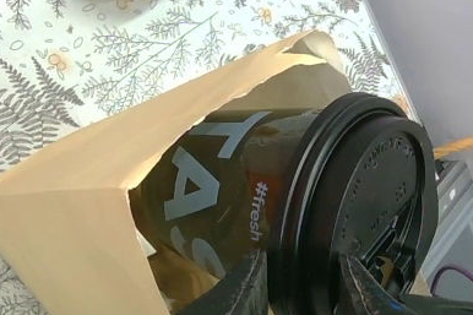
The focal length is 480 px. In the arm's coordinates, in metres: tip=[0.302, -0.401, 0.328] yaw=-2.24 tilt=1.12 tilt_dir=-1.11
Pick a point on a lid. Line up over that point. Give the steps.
Lid: at (359, 195)
Where the gripper would land: (303, 263)
Gap right in the picture ≈ 0.012 m
Gap up in the picture ≈ 0.021 m
Picture right, in the arm's axes = (cos(yaw), sin(yaw)) = (cos(-2.24), sin(-2.24)) = (-0.620, -0.784)
Picture up, in the arm's axes = (-sin(yaw), cos(yaw)) = (0.784, -0.620)
Move = gap right × picture right + gap up × picture up = 0.012 × (-0.620, -0.784) + 0.021 × (0.784, -0.620) = (0.009, -0.022) m
New position = tip + move = (0.302, -0.401) + (0.009, -0.022) = (0.311, -0.423) m
Distance to move = √(0.009² + (-0.022)²) = 0.024 m
Lined up to begin with (within 0.02 m)? 0.024 ≥ 0.02, so no
